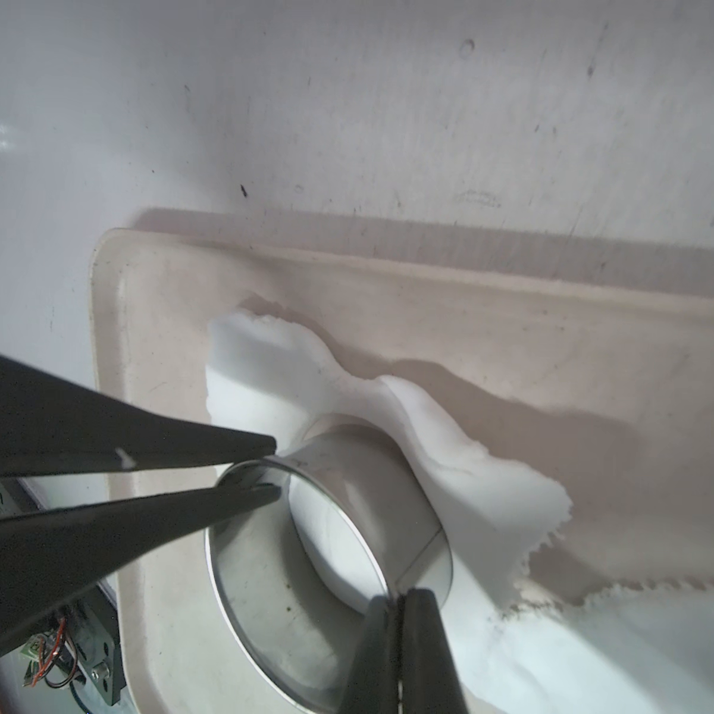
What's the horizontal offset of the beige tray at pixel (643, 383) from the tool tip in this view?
Right by 5.5 cm.
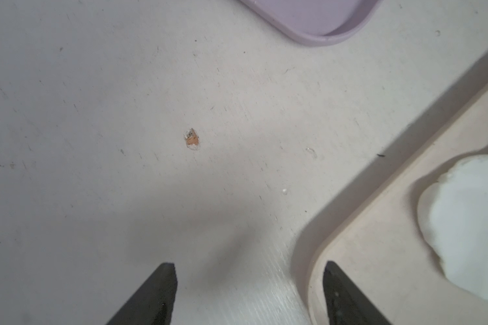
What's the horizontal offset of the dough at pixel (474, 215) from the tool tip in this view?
Right by 14.8 cm.
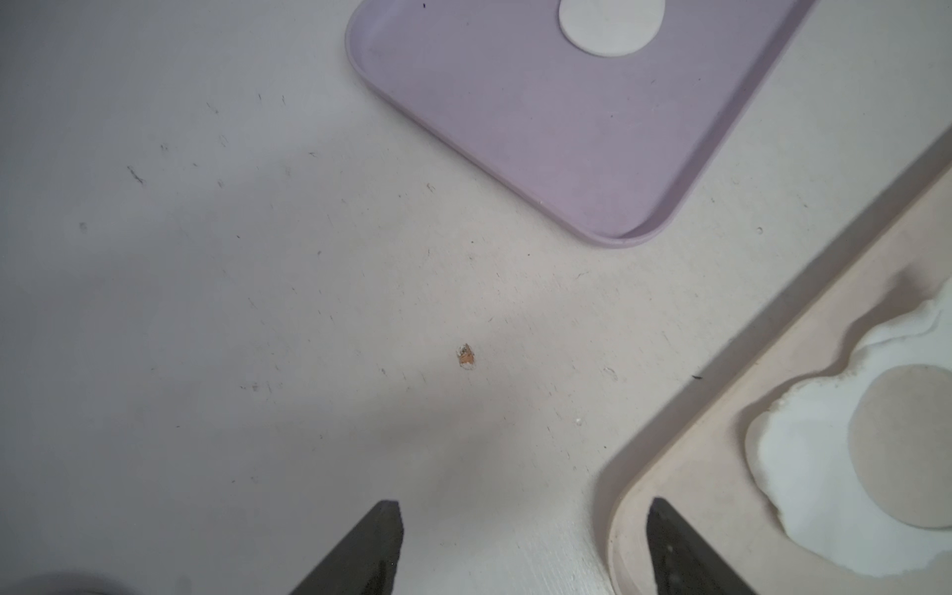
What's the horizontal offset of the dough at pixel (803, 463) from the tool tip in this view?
Right by 14.5 cm.
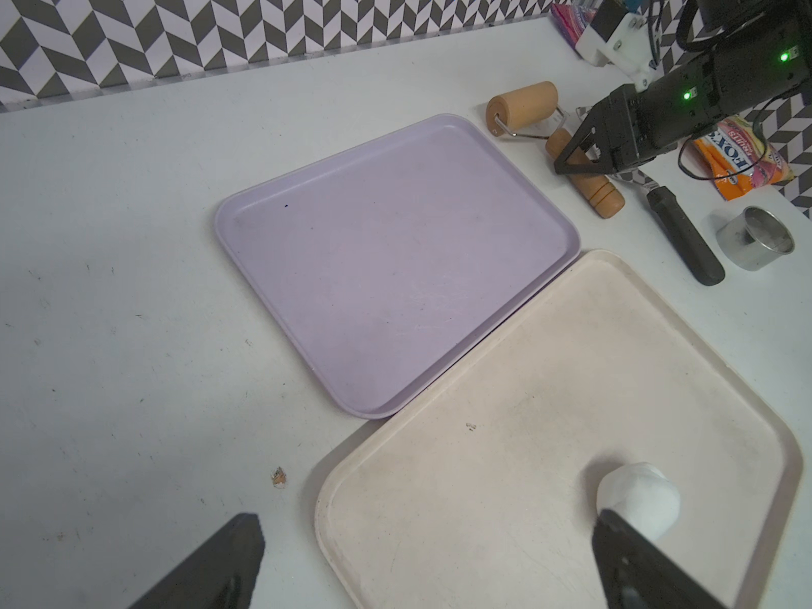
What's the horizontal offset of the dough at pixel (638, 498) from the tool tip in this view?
Right by 18.0 cm.
